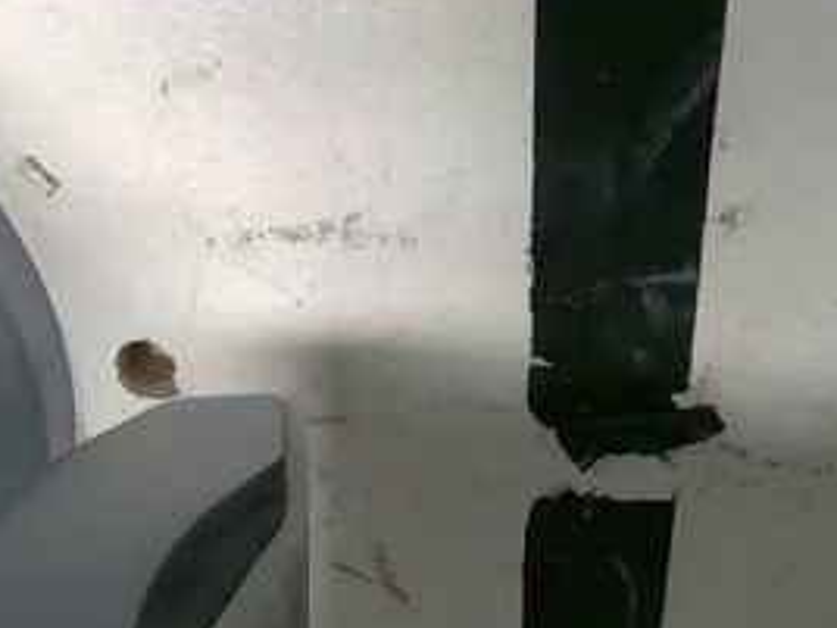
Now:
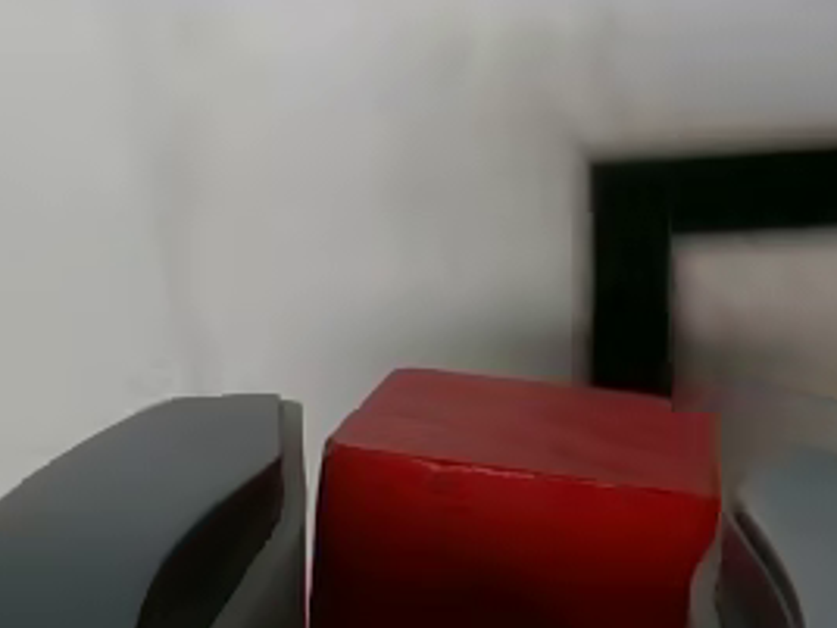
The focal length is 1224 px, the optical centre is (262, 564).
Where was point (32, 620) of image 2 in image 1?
on the gripper
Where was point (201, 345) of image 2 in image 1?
out of view
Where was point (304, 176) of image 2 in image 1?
out of view
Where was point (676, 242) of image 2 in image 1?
out of view
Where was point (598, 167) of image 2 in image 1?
out of view
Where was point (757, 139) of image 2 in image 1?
out of view
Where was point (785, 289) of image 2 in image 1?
out of view
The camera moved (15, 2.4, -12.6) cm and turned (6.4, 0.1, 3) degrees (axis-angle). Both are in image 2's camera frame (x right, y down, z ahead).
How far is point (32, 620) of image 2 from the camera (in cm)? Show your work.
Match in image 1: it moves with the camera, so can't triangulate
Depth by eye: about 8.9 cm
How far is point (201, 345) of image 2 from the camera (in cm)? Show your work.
Match in image 1: out of view, so can't triangulate
Depth by eye: about 24.8 cm
